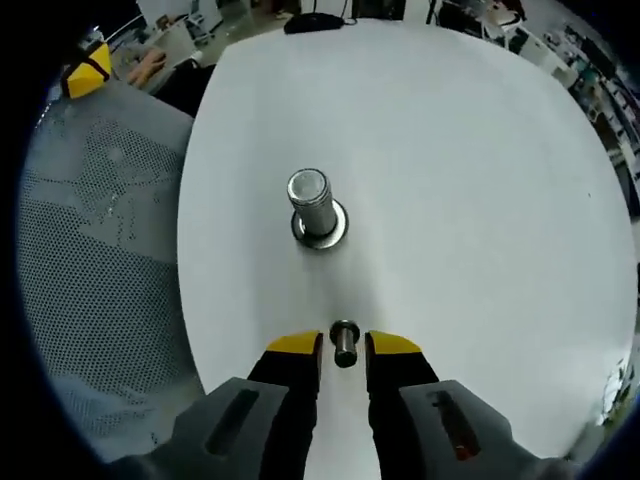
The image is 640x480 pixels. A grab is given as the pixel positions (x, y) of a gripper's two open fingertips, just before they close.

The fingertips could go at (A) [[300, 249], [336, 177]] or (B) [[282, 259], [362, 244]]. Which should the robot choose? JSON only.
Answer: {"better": "A", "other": "slips"}

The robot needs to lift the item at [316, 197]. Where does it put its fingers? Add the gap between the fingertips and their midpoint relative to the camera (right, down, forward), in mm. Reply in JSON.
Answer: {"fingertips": [[280, 218], [356, 208]], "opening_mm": 44, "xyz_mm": [-9, -14, 117]}

